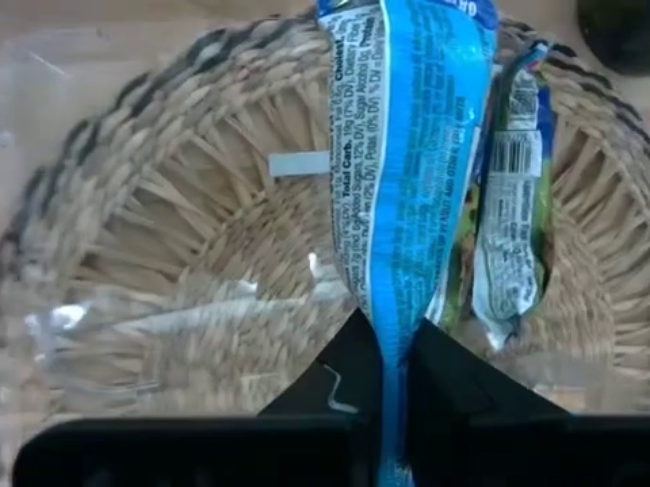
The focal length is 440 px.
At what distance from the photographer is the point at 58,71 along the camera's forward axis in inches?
6.69

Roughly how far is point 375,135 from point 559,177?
0.176m

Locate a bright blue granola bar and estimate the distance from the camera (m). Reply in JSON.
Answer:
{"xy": [410, 161], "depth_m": 0.082}

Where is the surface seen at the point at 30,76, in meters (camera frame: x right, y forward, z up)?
(-0.110, 0.169, 0.063)

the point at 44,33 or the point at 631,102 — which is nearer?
the point at 44,33

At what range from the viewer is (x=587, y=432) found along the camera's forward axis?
0.033m

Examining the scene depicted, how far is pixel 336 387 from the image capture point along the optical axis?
0.064 metres

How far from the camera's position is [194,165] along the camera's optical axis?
18.2 cm

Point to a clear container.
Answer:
(87, 325)

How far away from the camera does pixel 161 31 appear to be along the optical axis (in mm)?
174

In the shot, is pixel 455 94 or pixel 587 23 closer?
pixel 455 94

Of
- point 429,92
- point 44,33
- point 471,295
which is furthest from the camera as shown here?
point 471,295

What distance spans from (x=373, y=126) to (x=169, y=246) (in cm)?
12.9

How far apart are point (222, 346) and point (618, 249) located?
0.702 ft

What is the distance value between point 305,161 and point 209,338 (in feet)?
0.289

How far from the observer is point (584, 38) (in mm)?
210

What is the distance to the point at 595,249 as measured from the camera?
0.229 m

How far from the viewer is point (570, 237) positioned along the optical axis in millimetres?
225

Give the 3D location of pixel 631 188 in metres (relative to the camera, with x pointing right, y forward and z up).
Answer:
(0.166, 0.228, 0.030)
